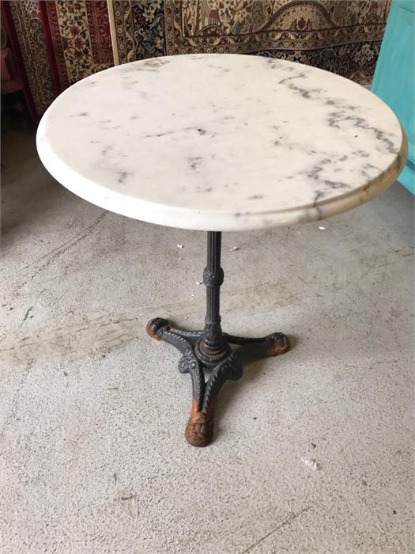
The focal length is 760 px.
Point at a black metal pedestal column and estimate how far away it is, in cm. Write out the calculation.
Pixel: (212, 350)
Endpoints: (204, 445), (220, 233)
Size in the image = √((220 - 204)² + (445 - 233)²) = 213 px
Physical size ≈ 45.7 cm
Depth = focal length · physical size / size in the image = 760 · 45.7 / 213 = 163.1 cm
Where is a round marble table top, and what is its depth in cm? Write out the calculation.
Pixel: (220, 142)
Endpoints: (36, 139), (403, 146)
Size in the image = √((403 - 36)² + (146 - 139)²) = 367 px
Physical size ≈ 60.4 cm
Depth = focal length · physical size / size in the image = 760 · 60.4 / 367 = 125.1 cm
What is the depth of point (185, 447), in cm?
153.2
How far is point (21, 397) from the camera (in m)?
1.625
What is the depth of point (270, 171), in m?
1.193
